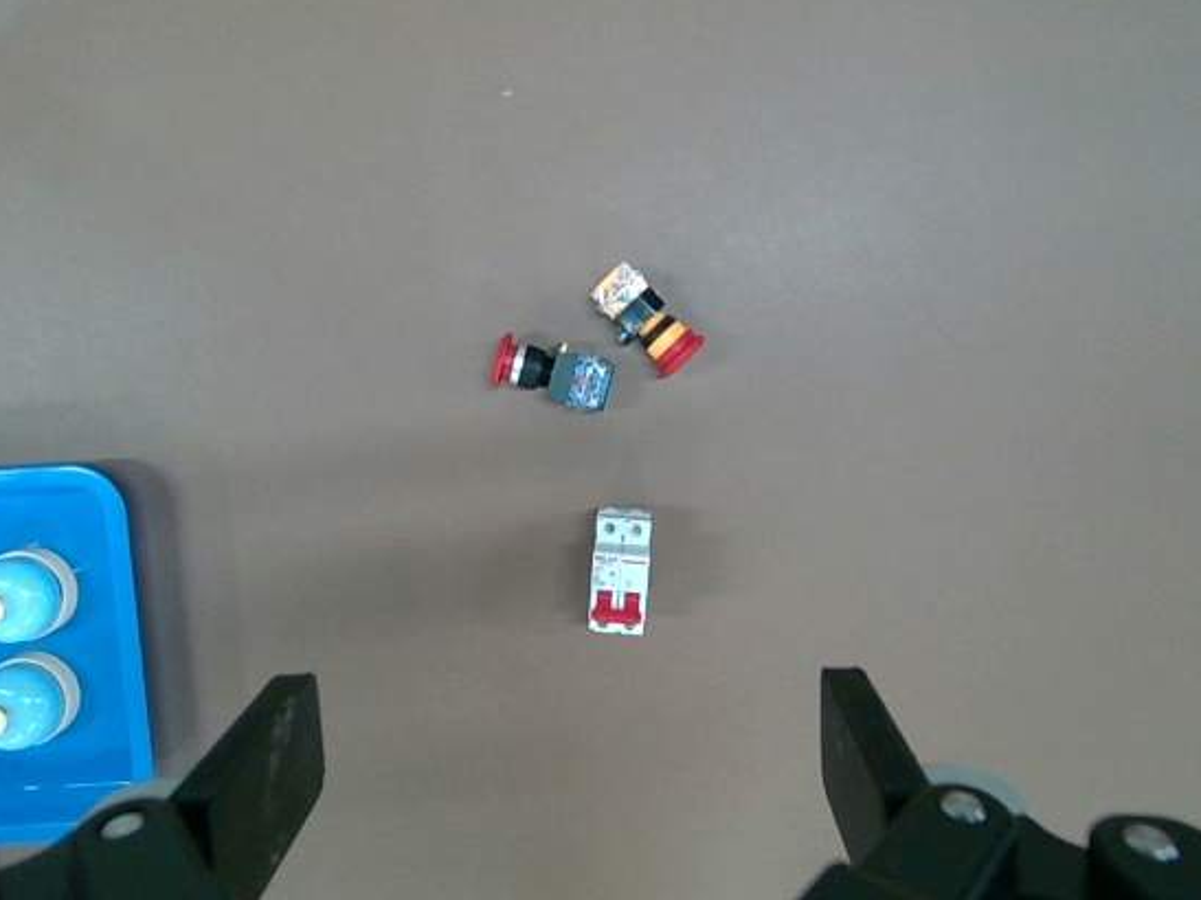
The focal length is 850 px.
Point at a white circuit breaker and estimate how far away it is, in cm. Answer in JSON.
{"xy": [624, 527], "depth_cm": 55.2}
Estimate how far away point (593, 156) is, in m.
0.575
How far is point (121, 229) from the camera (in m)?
0.585
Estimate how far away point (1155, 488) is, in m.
0.584
